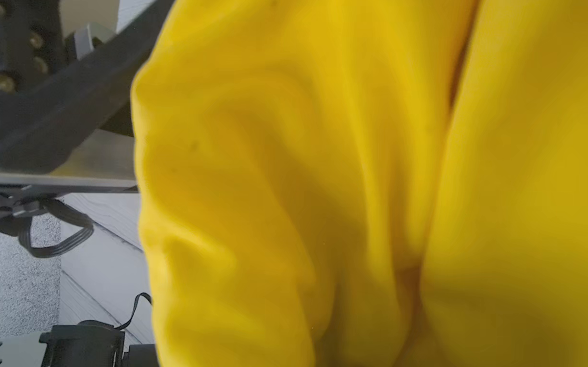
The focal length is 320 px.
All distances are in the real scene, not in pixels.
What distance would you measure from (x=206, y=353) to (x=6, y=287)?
842 millimetres

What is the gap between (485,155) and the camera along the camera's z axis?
0.058m

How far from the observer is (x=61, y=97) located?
0.250ft

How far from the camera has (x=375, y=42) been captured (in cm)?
5.5

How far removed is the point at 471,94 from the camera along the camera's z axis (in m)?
0.056

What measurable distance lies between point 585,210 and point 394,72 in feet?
0.114

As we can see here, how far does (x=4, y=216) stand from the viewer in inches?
5.96

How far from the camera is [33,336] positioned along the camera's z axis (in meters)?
0.320

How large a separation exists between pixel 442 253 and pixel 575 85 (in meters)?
0.034

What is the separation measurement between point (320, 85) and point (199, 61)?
22 mm

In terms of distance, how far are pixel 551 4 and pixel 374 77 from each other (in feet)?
0.084

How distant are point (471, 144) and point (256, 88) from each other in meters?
0.038

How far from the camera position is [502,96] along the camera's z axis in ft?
0.178

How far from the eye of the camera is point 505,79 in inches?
2.11

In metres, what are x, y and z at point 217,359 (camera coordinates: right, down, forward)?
(-0.015, 0.031, 0.061)

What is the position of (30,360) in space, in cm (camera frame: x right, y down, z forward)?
(-26.6, 16.6, 30.6)

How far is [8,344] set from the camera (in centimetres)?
30.5

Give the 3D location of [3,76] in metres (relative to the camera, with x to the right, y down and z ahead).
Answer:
(-0.077, -0.027, 0.077)
